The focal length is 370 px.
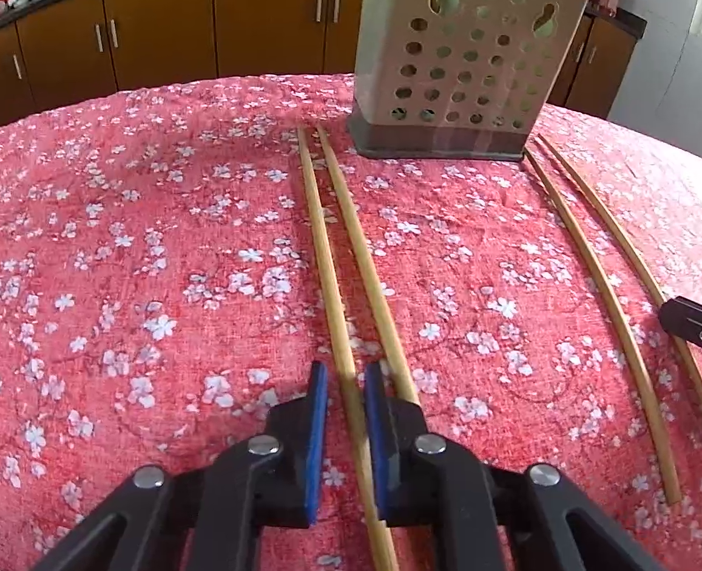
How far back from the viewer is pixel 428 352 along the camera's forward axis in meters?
0.14

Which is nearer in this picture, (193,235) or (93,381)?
(93,381)

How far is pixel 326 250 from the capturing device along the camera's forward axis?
16.6 cm

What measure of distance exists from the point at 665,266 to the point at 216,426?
295 mm

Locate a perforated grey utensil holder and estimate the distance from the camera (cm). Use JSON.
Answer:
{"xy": [469, 69], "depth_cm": 18.5}

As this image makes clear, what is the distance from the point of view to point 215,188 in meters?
0.19

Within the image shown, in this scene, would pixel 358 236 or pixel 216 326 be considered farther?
pixel 358 236

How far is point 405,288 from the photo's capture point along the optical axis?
0.16 m

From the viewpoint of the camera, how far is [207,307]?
14.6cm

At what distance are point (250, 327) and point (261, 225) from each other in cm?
5.8

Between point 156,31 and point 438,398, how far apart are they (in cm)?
135.6

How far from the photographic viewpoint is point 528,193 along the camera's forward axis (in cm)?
22.4

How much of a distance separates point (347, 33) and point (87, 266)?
1.29 metres

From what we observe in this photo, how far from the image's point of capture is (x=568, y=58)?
1248 millimetres

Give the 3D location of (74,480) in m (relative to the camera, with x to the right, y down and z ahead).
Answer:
(-0.098, 0.070, 0.092)

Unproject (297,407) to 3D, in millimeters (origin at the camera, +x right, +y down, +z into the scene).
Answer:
(-14, 32, 95)

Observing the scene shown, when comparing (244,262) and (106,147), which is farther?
(106,147)

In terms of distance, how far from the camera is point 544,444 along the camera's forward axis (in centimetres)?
12.1
